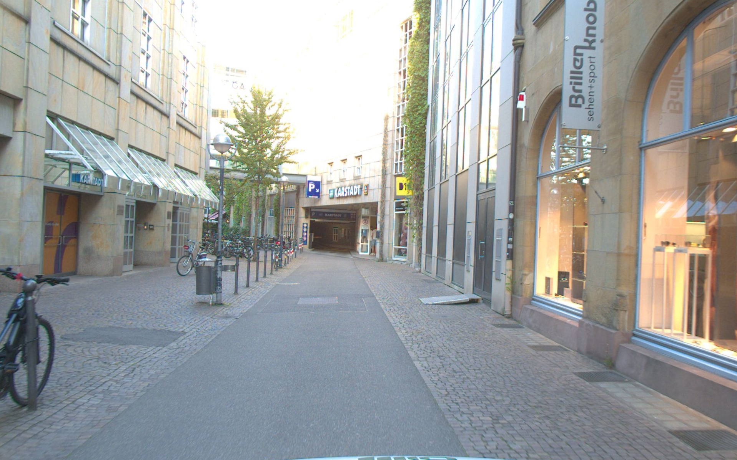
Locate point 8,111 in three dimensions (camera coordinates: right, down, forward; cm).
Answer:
(-738, -233, 1280)

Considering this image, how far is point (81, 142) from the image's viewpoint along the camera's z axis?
16132 millimetres

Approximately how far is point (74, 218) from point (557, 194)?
13629mm

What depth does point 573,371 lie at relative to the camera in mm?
7095

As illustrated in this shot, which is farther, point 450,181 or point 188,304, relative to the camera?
point 450,181

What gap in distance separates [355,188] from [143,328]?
28870 millimetres

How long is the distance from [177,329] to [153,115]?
537 inches

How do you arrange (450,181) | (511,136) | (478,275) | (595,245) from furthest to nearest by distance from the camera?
(450,181)
(478,275)
(511,136)
(595,245)

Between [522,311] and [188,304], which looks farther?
[188,304]

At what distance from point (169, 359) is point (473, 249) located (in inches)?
343

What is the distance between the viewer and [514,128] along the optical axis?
38.4ft

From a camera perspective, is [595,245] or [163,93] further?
[163,93]

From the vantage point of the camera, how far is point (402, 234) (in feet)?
110

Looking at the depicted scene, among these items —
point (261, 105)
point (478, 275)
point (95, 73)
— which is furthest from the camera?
point (261, 105)

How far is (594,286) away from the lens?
8014mm

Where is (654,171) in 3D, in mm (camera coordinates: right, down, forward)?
(3366, -656, 7271)

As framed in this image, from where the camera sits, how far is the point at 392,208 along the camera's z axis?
34285mm

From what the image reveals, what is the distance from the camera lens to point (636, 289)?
7.22 meters

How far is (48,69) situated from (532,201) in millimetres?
10983

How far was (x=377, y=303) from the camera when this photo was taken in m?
13.5

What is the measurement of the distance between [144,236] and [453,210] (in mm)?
12298

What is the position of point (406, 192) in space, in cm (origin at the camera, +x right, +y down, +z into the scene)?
(175, -164, 2873)

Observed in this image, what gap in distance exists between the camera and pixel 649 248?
726 cm
